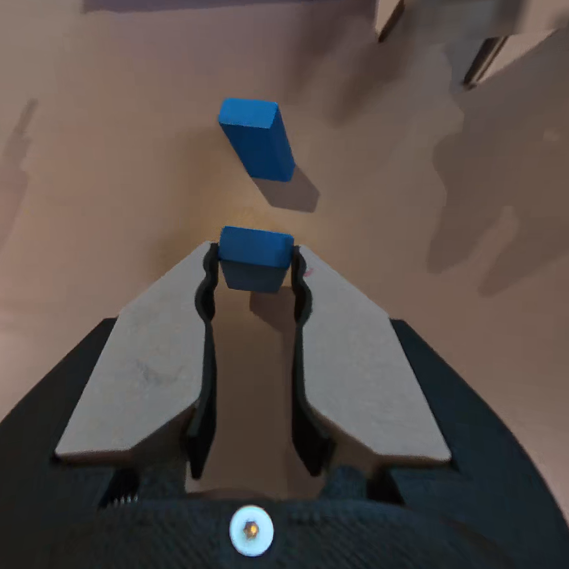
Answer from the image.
The nearer to the camera, of the spot at 135,115 and the spot at 563,262, is the spot at 563,262.
The Euclidean distance from the spot at 185,142 to the spot at 135,115 measures 5.2 cm.
Out of the spot at 145,389 and the spot at 185,142, closest to the camera is the spot at 145,389.
The picture puts the spot at 116,210 at a depth of 25.1 cm.
The range from the camera to the spot at 184,102 is 25.9 cm.
